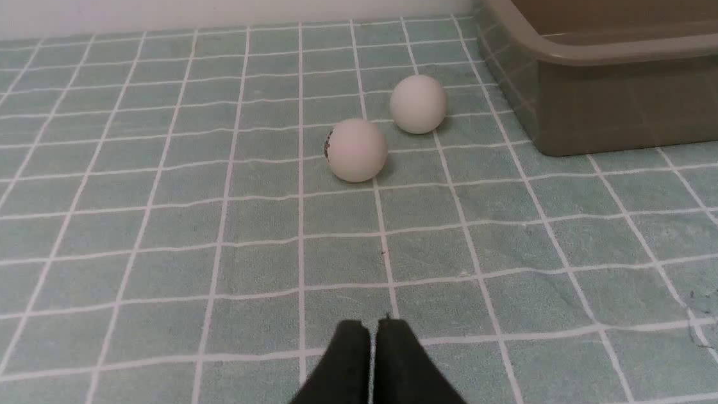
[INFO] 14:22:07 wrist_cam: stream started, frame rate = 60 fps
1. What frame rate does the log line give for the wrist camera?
The log line gives a frame rate of 60 fps.
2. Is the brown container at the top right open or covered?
Open at the top
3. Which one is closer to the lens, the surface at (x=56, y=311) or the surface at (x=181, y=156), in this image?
surface at (x=56, y=311)
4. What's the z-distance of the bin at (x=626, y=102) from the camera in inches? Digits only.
13.4
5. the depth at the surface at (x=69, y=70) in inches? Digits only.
18.9
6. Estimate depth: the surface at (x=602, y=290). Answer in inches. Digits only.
11.6
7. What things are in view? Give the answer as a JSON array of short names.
["white ball", "white ball", "brown bin", "green tiled surface", "black gripper"]
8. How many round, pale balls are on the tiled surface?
There are two round, pale balls on the tiled surface.
